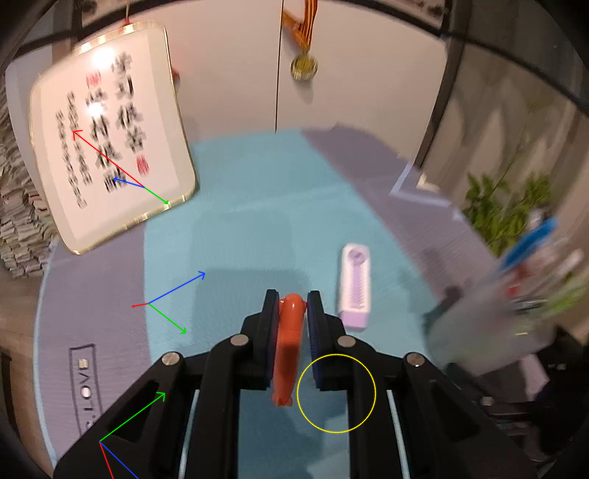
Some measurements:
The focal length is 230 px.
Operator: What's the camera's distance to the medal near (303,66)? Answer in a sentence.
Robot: The depth is 41.0cm.
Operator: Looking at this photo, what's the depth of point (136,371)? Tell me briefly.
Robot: Looks like 11.9cm.
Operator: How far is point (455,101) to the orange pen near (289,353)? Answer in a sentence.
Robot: I'd say 90.3cm.
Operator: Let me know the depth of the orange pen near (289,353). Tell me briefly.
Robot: Approximately 11.5cm.
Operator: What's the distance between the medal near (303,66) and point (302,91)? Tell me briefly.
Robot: Roughly 7.4cm.
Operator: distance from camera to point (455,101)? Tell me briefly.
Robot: Maybe 53.6cm.
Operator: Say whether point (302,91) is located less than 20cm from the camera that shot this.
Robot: Nope.
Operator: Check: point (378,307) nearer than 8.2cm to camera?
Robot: Nope.
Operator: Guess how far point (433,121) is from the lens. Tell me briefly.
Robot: Estimated at 62.4cm.
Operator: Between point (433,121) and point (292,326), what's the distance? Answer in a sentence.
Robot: The distance is about 86.1cm.
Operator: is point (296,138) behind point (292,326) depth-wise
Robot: Yep.
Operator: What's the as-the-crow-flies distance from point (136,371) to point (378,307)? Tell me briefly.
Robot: About 20.5cm.
